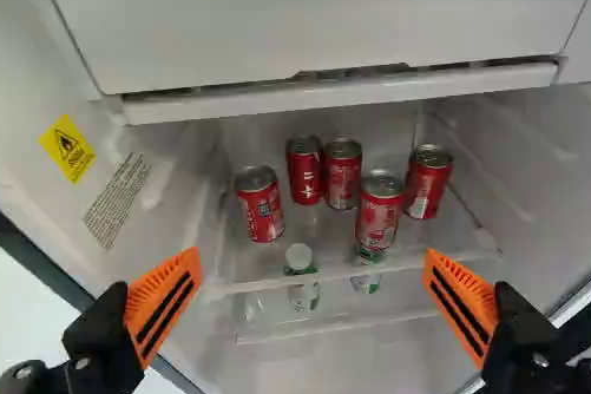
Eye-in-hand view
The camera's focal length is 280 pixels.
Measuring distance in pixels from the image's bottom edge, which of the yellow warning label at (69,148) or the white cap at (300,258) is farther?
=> The yellow warning label
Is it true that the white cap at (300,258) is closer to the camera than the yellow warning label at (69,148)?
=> No
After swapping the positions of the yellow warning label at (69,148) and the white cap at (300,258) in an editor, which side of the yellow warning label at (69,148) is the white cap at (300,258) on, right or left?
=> Left
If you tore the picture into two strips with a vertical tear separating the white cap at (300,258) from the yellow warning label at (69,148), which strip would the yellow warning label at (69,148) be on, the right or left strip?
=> Left
